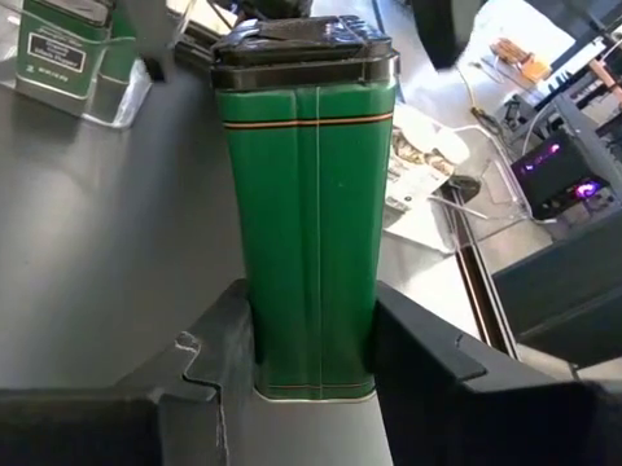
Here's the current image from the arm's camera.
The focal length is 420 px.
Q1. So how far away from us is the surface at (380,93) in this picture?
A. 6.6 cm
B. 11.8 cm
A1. A

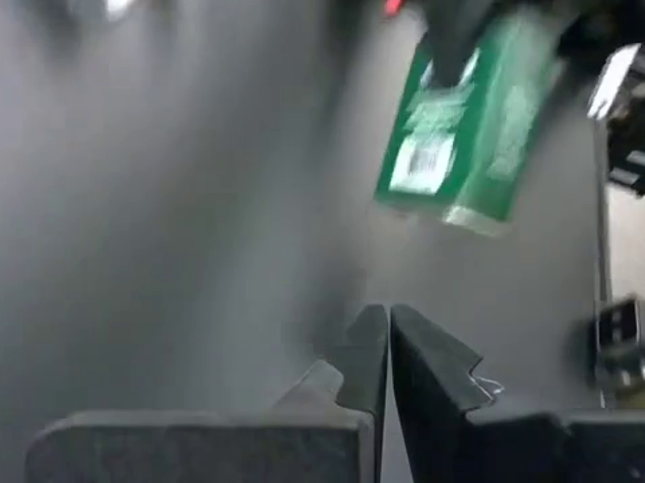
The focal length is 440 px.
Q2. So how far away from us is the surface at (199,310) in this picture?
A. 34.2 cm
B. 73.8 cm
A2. A

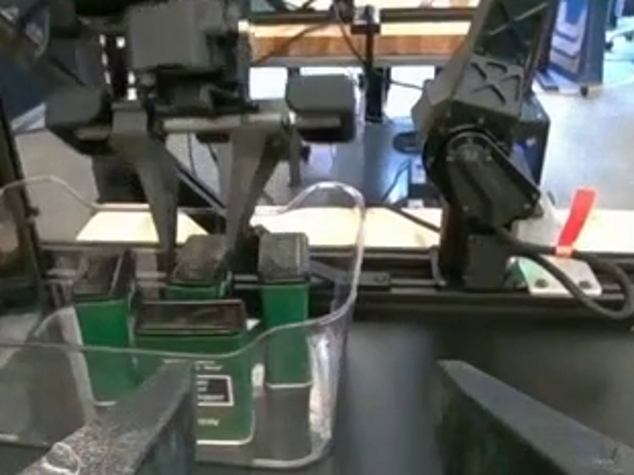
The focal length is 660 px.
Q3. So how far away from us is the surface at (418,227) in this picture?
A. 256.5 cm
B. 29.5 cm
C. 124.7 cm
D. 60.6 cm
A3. D

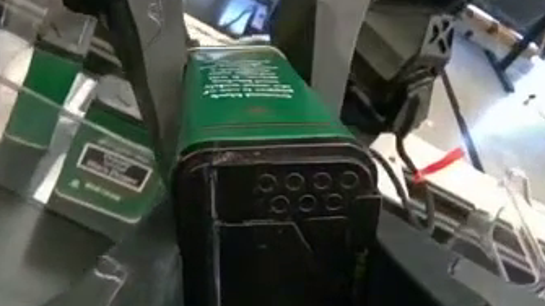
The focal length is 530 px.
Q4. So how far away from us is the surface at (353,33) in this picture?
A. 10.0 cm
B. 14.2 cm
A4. B

